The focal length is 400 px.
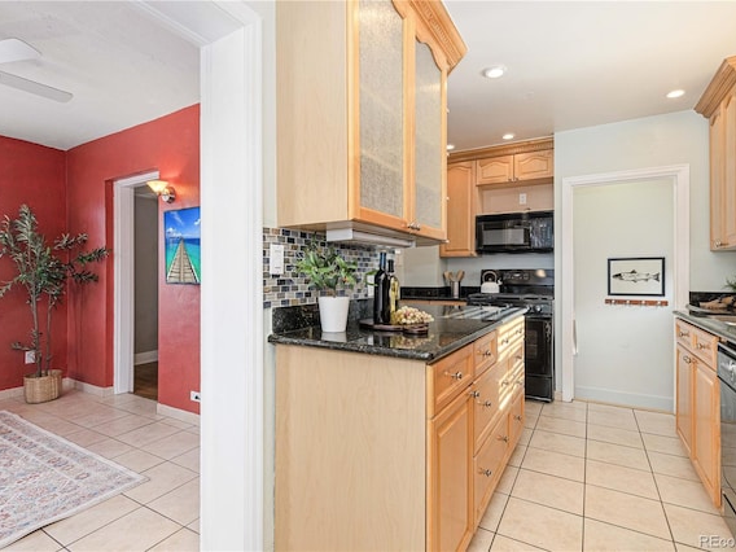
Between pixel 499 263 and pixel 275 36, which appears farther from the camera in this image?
pixel 499 263

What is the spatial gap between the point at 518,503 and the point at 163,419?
106 inches

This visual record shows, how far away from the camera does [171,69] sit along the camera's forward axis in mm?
2553

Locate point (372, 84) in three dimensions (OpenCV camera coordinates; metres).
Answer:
(0.02, -0.73, 1.54)

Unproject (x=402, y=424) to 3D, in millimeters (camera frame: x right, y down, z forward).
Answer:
(110, 473, 1283)

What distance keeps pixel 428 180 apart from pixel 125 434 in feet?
9.15

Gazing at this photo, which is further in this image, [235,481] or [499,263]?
[499,263]

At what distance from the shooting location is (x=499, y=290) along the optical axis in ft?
13.9

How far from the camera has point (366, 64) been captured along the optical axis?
1.50 m

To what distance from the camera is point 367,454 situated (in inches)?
53.1

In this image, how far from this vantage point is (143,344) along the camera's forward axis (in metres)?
5.49

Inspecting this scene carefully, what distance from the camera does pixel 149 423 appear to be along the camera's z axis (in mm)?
3157

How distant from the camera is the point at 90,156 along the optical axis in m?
3.99

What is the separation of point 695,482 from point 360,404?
2.16m

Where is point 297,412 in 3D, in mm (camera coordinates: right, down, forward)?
(-266, 516, 1519)

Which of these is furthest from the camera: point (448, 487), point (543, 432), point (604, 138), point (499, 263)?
point (499, 263)

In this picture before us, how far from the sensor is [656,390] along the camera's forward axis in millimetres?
3654

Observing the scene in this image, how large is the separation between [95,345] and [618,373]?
16.6 ft

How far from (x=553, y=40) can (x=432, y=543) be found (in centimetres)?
256

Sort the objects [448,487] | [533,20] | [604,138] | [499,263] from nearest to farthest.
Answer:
[448,487] < [533,20] < [604,138] < [499,263]

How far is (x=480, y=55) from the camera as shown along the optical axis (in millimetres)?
2439

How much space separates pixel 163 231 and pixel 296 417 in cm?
253
